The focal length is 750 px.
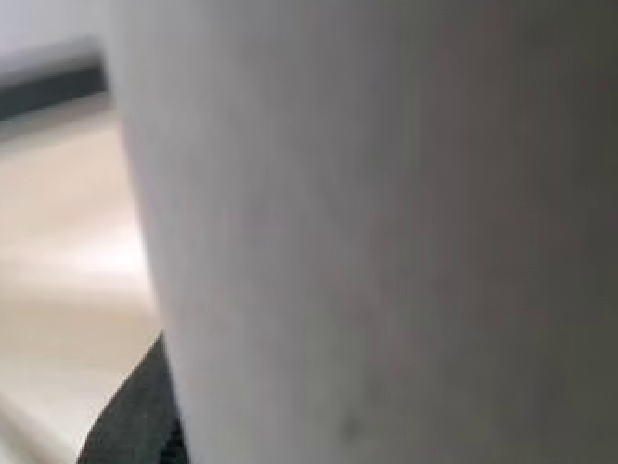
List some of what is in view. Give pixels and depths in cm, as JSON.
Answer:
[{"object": "leg", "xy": [481, 104], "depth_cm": 5.8}]

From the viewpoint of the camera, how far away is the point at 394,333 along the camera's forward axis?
0.063 metres

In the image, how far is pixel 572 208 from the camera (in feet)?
0.193

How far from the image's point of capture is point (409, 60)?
5.9cm

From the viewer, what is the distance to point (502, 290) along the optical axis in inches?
2.43

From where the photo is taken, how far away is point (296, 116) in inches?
2.45

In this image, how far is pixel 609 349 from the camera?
2.41 inches

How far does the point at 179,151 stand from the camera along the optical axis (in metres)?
0.066

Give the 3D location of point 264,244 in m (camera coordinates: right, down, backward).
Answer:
(-0.004, 0.001, -0.065)

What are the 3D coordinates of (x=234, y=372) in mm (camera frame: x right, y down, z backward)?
(-6, 12, -69)

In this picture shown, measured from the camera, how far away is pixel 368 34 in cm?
5.9

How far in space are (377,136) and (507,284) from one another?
0.64 inches

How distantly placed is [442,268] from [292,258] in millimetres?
13

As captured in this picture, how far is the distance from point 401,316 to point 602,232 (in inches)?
0.69
